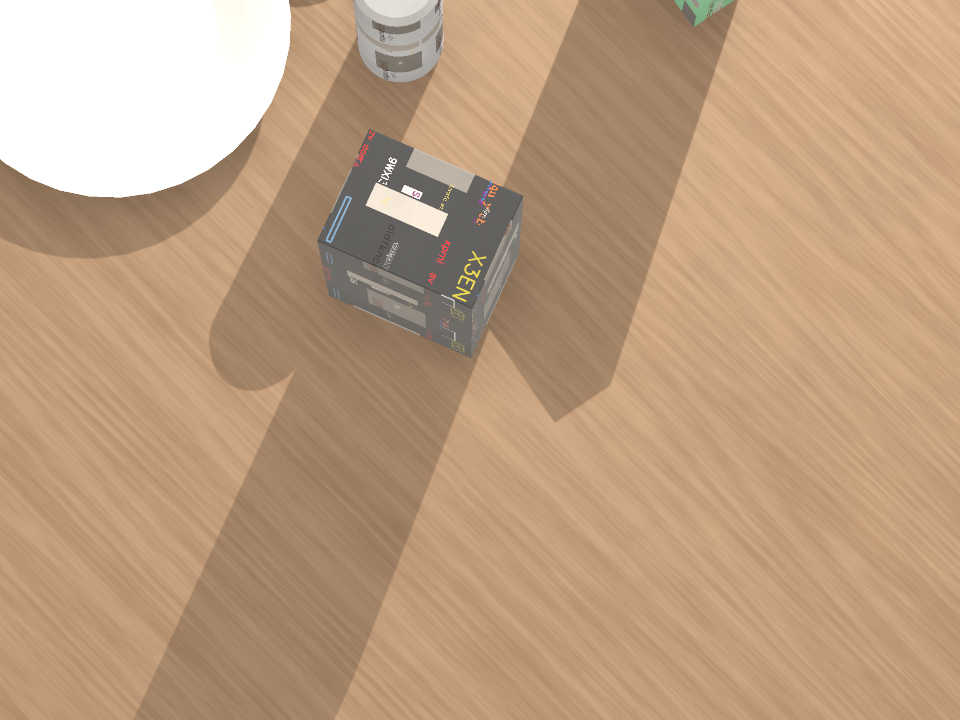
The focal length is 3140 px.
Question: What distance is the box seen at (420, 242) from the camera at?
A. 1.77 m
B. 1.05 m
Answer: A. 1.77 m

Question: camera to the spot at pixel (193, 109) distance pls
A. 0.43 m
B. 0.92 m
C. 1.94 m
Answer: C. 1.94 m

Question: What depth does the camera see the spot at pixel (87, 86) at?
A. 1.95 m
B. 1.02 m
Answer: A. 1.95 m

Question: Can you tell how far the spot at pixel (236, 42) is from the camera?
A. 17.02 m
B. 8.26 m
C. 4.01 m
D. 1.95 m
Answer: D. 1.95 m

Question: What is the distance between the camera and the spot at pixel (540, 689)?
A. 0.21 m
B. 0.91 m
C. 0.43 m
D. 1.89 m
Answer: D. 1.89 m

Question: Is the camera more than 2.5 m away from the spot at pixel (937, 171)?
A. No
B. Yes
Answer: A. No

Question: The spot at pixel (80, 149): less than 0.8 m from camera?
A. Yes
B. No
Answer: B. No

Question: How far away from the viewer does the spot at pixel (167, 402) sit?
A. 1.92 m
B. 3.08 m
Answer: A. 1.92 m

